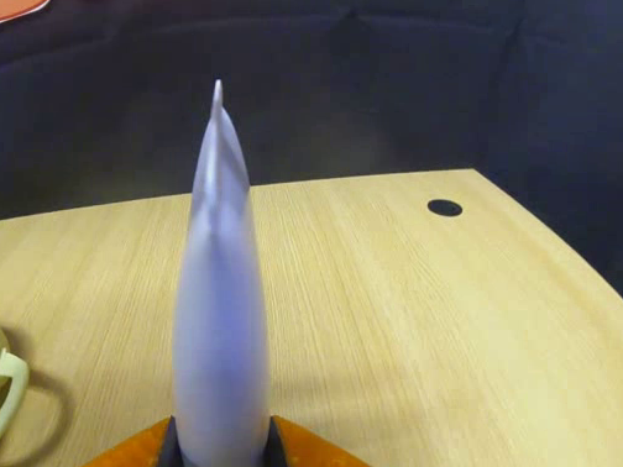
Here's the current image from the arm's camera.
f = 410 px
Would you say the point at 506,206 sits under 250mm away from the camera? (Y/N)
N

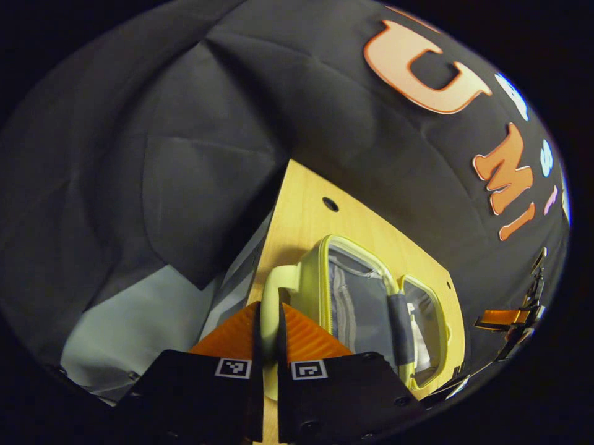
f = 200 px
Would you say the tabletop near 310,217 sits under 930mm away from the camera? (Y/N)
Y

